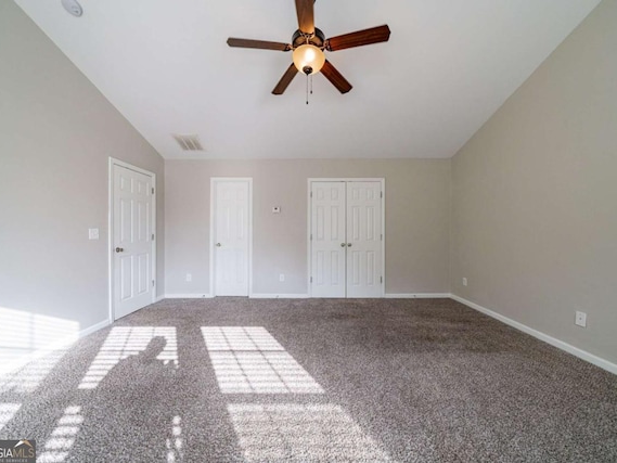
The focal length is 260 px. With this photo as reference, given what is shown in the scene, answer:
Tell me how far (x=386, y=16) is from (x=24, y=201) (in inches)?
145

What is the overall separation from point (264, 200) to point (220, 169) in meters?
0.91

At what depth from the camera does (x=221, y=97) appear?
327 centimetres

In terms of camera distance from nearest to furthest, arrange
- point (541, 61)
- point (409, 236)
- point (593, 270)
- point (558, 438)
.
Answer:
point (558, 438)
point (593, 270)
point (541, 61)
point (409, 236)

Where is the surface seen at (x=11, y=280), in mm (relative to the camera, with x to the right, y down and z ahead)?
(-2553, 421, 2295)

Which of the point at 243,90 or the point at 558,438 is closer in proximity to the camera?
the point at 558,438

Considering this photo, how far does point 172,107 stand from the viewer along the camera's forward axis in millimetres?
3439

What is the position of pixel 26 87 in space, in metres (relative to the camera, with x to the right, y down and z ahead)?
(-2.54, -1.30, 2.41)

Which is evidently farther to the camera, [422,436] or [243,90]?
[243,90]

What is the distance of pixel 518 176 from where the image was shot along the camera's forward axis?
3.11 metres

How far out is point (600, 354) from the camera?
2230 millimetres

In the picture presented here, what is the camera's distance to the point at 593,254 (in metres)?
2.31

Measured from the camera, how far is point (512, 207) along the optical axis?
3208 mm

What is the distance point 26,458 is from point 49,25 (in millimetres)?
3434

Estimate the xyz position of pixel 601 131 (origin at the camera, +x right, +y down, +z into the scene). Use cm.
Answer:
(258, -88, 225)

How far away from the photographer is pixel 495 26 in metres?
2.46

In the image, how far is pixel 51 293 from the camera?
8.69 feet

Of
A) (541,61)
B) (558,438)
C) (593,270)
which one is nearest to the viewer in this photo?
(558,438)

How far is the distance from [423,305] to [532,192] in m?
2.11

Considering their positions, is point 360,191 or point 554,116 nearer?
point 554,116

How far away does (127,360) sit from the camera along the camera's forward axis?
2.37 meters

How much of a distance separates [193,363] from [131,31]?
3.16m

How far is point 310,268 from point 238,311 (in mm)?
1400
